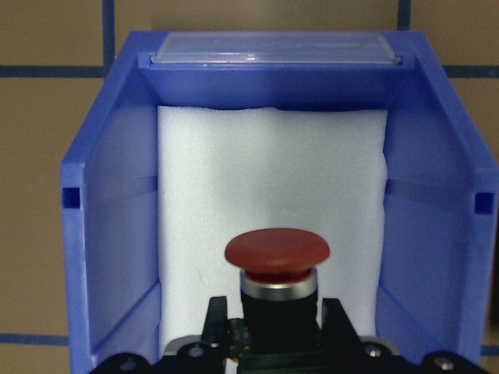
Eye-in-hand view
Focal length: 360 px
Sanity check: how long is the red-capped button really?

Approximately 3.7 centimeters.

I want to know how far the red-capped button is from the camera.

Approximately 12.5 centimeters.

